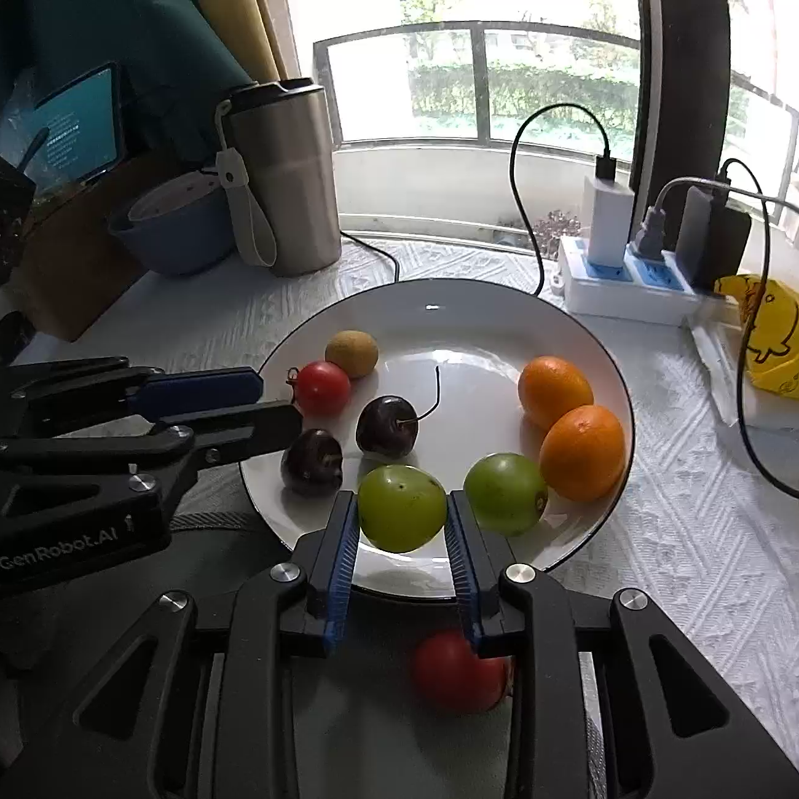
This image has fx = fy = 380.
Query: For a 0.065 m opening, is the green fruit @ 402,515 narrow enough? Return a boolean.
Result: True
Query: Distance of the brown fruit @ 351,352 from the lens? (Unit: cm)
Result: The brown fruit @ 351,352 sits about 18.9 cm away.
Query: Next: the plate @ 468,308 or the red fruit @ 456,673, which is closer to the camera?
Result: The red fruit is the nearer one.
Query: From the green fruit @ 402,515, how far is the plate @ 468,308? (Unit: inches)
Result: Best guess: 5.5 in.
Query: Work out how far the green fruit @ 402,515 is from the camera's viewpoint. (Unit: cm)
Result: Its depth is about 10.7 cm.
